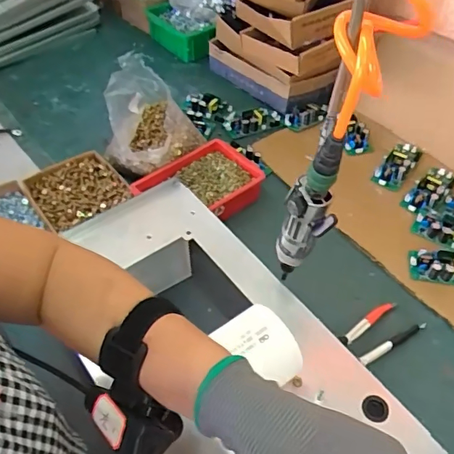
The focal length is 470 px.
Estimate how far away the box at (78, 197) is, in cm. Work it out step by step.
Edge pixels: (36, 208), (114, 169)
True span ≈ 15.0 cm
Span in pixels = √((114 − 36)² + (208 − 169)²) = 87 px
Distance = focal length × true span / span in pixels = 470 × 15.0 / 87 = 81.0 cm
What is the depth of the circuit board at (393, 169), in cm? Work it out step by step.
Edge pixels: (412, 144), (381, 186)
True span ≈ 9.8 cm
Span in pixels = √((412 − 381)² + (186 − 144)²) = 52 px
Distance = focal length × true span / span in pixels = 470 × 9.8 / 52 = 88.6 cm
